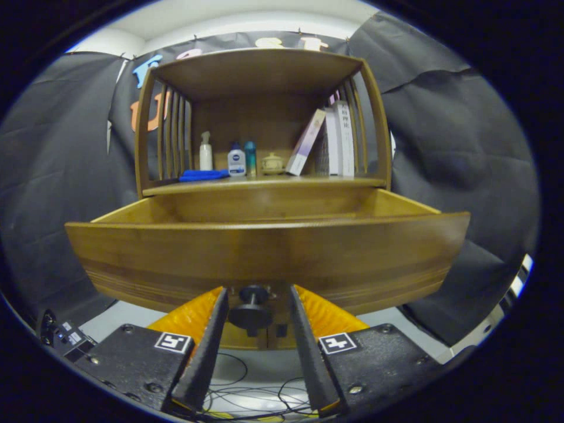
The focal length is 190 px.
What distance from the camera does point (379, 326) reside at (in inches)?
2.58

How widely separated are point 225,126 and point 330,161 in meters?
0.408

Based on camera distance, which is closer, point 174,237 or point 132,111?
point 174,237

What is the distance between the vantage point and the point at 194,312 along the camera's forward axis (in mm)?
92

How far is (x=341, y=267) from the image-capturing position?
0.500 ft

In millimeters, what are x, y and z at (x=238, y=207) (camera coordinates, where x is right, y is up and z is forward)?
(-105, 11, 447)

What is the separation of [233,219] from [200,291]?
319 mm

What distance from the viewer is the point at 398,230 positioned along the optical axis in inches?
5.89

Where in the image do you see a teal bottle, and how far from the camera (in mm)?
[251, 158], 636 mm

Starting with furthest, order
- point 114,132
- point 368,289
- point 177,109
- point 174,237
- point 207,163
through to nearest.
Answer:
1. point 114,132
2. point 207,163
3. point 177,109
4. point 368,289
5. point 174,237

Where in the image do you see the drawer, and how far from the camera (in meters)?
[265,253], 0.144 meters

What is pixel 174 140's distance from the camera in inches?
18.48

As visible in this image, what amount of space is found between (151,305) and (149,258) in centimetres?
7.6

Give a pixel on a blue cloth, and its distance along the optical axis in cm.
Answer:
(202, 174), 51.9 cm

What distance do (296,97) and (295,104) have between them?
3.9 cm

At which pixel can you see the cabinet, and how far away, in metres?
(257, 118), 0.617 metres

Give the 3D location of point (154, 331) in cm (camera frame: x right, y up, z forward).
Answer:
(-5.9, -6.7, 5.6)

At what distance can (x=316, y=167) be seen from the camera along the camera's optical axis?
67.0 cm

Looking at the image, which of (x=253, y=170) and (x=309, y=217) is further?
(x=253, y=170)

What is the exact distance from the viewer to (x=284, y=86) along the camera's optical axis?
1.660 ft

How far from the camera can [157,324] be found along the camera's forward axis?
0.226 feet

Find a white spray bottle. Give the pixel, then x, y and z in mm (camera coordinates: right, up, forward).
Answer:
(205,151), at (-259, 240, 589)

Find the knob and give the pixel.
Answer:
(251, 308)
